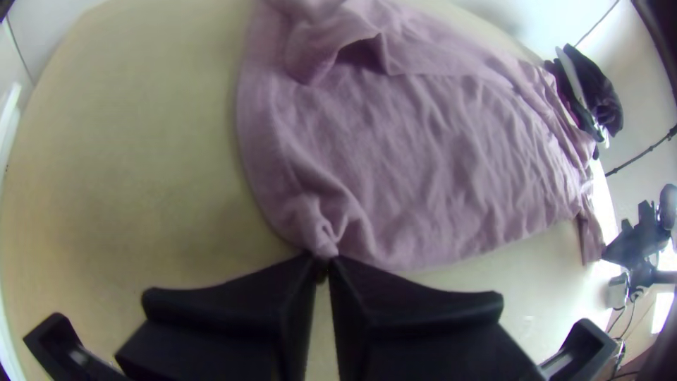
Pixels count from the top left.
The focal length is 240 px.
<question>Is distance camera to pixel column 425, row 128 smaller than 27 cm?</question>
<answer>Yes.</answer>
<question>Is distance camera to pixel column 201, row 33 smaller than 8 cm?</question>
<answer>No.</answer>
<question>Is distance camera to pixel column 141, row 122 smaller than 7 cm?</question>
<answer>No.</answer>
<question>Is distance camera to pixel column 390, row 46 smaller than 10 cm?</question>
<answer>No.</answer>
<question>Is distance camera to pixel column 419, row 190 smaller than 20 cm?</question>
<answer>Yes.</answer>
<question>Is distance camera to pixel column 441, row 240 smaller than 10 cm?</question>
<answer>No.</answer>
